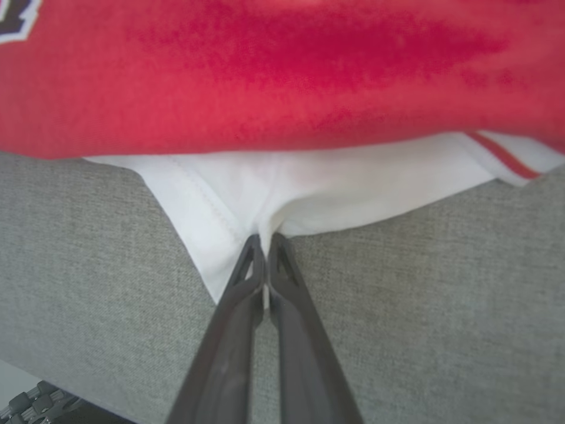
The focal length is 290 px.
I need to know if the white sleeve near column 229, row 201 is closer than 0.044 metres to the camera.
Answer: No.
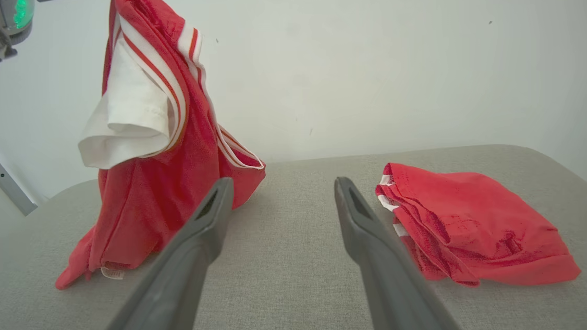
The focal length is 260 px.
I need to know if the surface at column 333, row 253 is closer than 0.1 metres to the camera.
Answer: No.
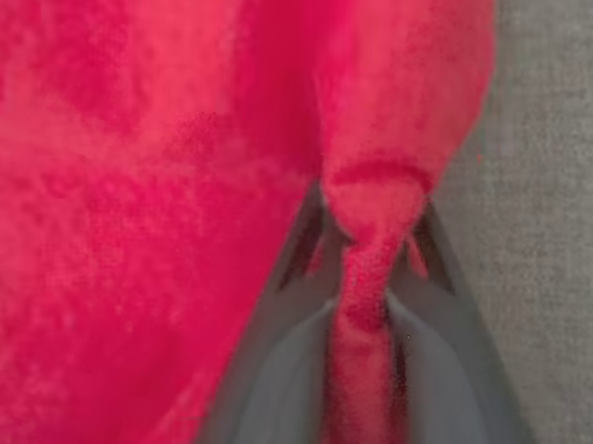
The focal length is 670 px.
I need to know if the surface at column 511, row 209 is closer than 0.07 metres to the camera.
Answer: No.
